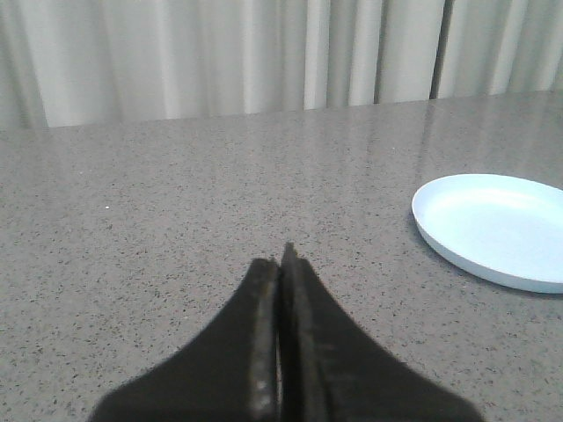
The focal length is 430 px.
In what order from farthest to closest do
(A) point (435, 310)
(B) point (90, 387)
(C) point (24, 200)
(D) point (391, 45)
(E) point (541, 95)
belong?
(E) point (541, 95), (D) point (391, 45), (C) point (24, 200), (A) point (435, 310), (B) point (90, 387)

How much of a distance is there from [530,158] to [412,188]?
0.198 meters

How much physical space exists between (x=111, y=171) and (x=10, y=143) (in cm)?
20.0

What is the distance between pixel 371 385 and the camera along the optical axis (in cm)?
6.5

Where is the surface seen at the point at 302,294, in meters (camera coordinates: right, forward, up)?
(0.004, 0.097, -0.023)

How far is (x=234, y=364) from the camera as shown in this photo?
6.9 cm

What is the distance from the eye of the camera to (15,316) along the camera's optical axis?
32.9cm

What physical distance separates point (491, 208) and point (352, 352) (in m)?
0.436

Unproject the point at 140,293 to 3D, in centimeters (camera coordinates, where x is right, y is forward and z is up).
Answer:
(-11.4, 34.9, -8.2)

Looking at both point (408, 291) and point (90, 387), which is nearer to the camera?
point (90, 387)

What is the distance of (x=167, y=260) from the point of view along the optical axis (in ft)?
1.267

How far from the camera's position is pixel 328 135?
657mm

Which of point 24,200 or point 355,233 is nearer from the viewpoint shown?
point 355,233

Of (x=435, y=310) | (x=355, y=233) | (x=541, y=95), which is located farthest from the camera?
(x=541, y=95)

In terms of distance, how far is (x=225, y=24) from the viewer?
2.274 ft

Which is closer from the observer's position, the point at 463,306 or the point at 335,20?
the point at 463,306

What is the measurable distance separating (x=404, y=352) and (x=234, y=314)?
245mm

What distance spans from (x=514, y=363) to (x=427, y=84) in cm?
62.4

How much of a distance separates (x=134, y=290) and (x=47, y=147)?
371 millimetres

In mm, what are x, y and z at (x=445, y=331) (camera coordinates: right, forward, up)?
(118, 314, -101)

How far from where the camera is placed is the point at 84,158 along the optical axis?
58.2 cm

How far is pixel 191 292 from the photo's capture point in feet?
1.149

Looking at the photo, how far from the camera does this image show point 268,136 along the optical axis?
658mm
